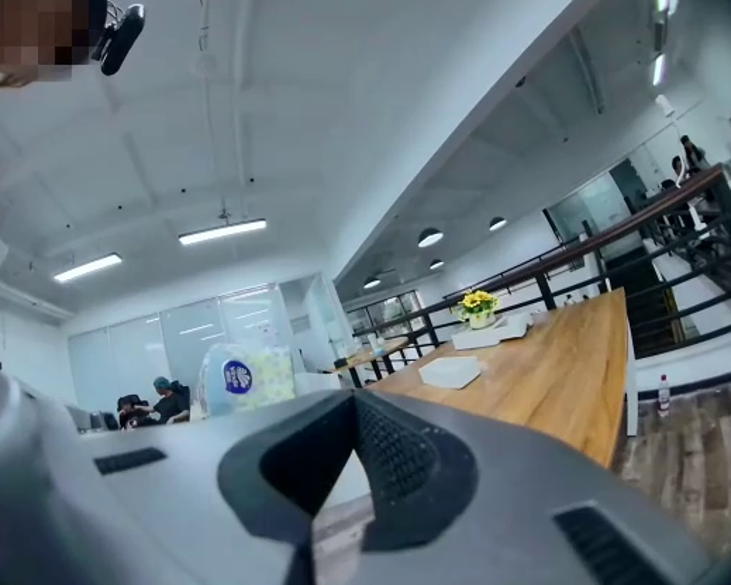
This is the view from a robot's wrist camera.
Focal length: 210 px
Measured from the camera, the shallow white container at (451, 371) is 2.3 feet away.
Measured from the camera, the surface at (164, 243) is 9.5 feet away.
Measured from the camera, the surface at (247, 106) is 5.7 feet away.
